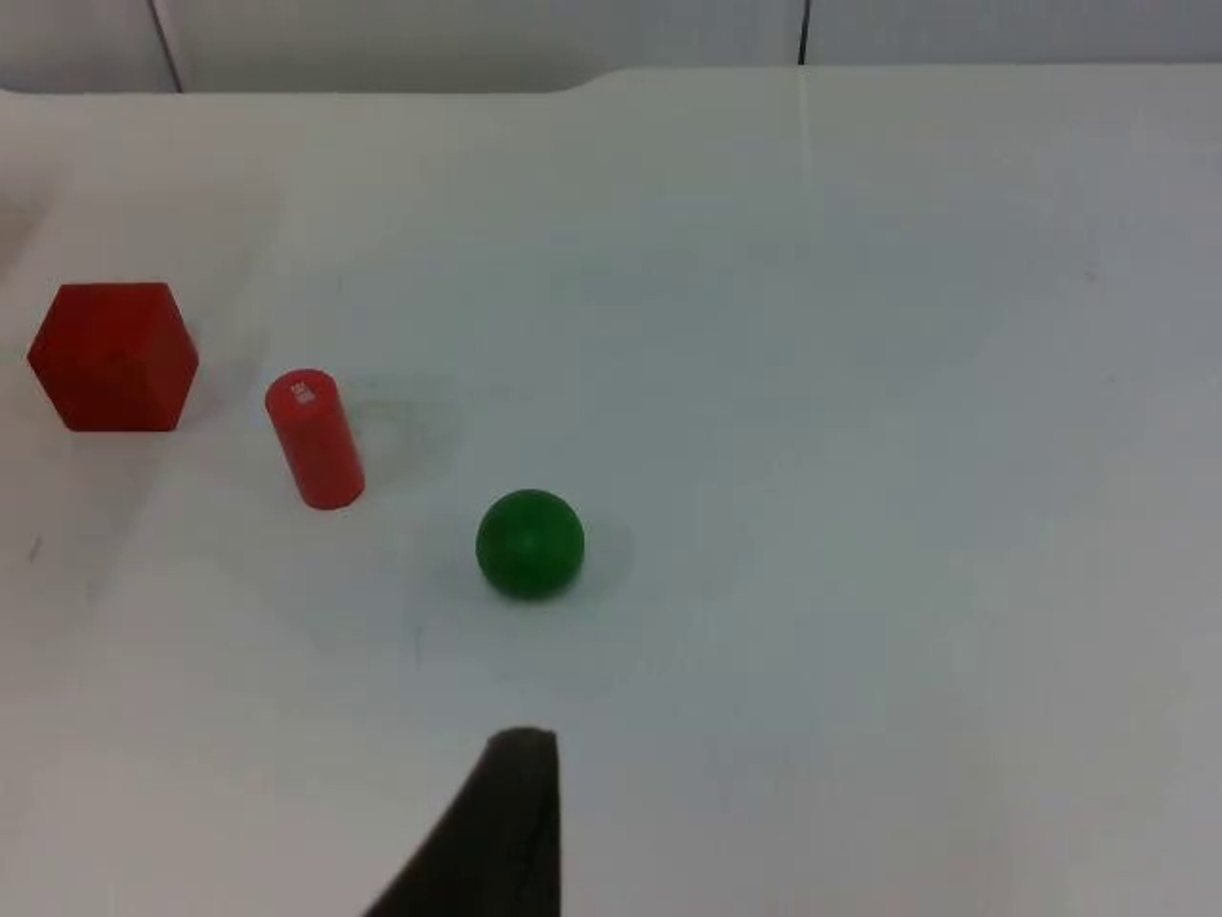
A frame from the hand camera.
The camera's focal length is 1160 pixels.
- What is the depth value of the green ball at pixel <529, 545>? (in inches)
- 17.8 inches from the camera.
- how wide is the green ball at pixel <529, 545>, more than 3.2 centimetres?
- yep
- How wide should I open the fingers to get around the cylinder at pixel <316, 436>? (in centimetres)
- Looks like 2.8 centimetres.
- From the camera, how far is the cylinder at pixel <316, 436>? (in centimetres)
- The camera is 47.3 centimetres from the cylinder at pixel <316, 436>.
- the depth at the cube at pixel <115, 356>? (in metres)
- Roughly 0.506 metres from the viewpoint.
